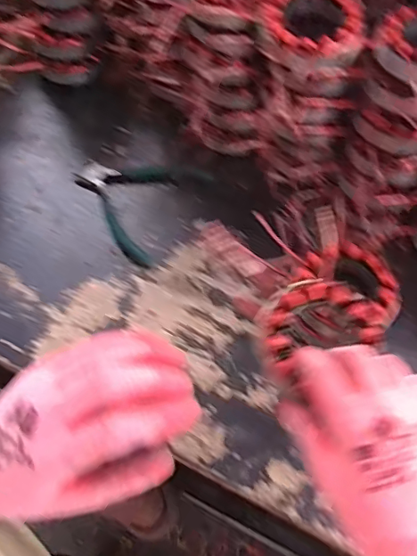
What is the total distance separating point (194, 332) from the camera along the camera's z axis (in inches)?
19.31

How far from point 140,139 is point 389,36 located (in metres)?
0.301

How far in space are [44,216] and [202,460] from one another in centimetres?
30.3

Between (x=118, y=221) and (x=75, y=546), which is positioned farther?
(x=75, y=546)

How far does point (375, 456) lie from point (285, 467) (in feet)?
0.467

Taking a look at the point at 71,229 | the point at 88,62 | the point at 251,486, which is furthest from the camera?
the point at 88,62

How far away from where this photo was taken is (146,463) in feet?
0.967

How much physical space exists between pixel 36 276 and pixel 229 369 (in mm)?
211

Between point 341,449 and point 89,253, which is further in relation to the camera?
point 89,253

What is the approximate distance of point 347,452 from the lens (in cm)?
30.5

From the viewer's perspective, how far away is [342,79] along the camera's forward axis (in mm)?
453

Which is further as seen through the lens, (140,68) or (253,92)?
(140,68)

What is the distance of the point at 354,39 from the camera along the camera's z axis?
0.420 meters

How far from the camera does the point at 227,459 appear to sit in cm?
42.9

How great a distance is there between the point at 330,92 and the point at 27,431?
1.207ft

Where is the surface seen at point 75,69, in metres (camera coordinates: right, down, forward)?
(-0.164, -0.256, 0.642)

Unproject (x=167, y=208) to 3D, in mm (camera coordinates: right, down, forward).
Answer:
(-45, -76, 565)

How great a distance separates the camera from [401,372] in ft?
1.069

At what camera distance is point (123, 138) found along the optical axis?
0.616 meters

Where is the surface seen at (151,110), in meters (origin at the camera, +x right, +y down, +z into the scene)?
(-0.069, -0.201, 0.626)

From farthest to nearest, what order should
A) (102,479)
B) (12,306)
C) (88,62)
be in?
(88,62)
(12,306)
(102,479)

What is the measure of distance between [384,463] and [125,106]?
487mm

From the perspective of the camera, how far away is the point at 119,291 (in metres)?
0.511
